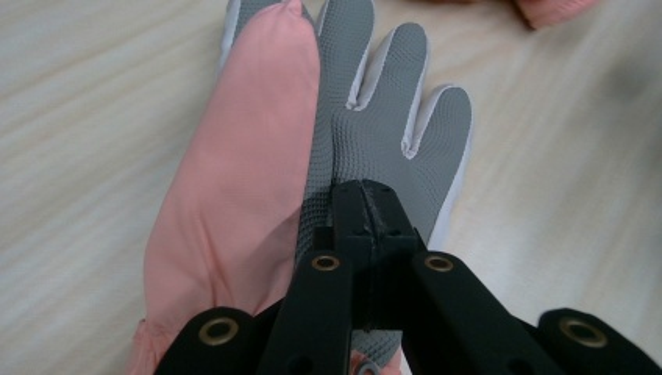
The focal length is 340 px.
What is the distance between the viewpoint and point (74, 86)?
0.472ft

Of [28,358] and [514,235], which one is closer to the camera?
[28,358]

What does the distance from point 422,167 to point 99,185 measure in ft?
0.42

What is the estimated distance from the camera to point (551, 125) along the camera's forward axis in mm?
189

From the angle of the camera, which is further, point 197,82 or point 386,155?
point 197,82

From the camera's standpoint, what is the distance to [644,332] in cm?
15.7

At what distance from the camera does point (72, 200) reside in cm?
12.9

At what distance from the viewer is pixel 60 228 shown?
0.410 ft

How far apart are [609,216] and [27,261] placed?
26.0cm

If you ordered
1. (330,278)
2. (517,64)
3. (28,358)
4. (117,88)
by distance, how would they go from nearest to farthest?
1. (330,278)
2. (28,358)
3. (117,88)
4. (517,64)

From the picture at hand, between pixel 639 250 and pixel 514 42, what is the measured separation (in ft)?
0.44

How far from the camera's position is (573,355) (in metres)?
0.05

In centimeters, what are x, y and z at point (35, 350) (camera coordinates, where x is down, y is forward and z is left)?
(5.4, 11.2, 9.8)

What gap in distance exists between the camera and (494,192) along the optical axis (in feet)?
0.55

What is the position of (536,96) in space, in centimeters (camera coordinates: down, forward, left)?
(-5.3, 19.5, -11.8)

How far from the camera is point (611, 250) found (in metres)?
0.17

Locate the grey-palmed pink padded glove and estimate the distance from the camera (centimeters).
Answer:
[313, 157], 11.6 centimeters

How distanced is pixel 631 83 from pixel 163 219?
277mm
